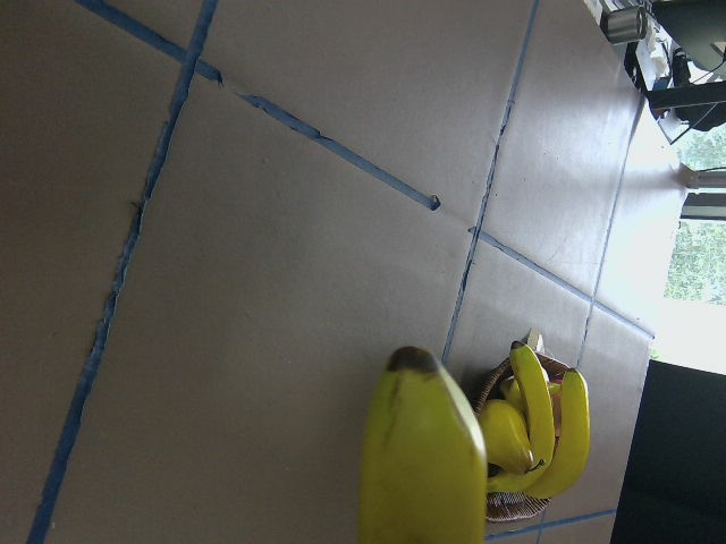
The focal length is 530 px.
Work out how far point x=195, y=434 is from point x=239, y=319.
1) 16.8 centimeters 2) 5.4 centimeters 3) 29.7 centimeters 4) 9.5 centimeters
4)
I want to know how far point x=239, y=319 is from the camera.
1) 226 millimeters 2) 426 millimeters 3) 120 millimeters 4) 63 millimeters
2)
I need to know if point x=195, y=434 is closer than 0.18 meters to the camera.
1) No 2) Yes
1)
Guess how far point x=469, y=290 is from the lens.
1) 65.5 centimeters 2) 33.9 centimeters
1)
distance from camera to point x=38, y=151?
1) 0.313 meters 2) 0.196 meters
1)
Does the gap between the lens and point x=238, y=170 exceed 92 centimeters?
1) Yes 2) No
2)
